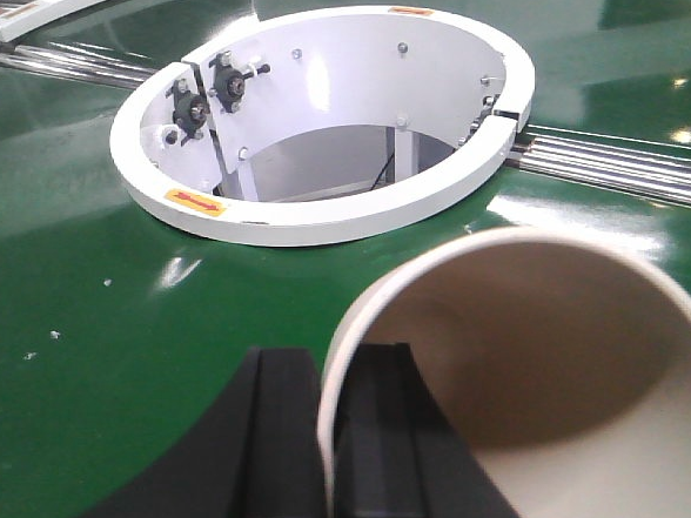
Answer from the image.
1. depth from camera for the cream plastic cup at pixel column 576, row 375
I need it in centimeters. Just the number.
15.2
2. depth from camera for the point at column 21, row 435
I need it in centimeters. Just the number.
49.3
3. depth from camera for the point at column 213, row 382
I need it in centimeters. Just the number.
51.6
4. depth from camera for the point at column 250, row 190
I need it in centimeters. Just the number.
117.1
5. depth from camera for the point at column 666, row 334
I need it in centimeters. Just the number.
12.0
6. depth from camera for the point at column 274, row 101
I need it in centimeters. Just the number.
109.5
